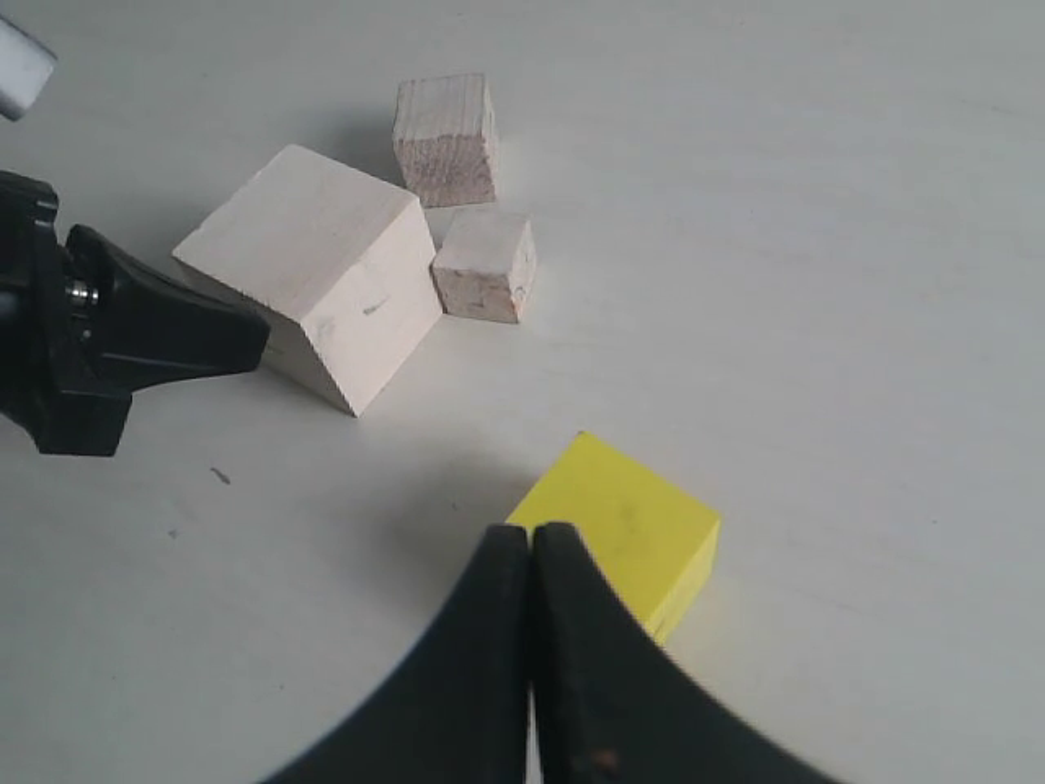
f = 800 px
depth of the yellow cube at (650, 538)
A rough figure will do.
275 millimeters

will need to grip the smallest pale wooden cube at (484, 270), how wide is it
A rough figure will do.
52 millimeters

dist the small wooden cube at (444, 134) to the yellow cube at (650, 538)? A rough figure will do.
243 millimeters

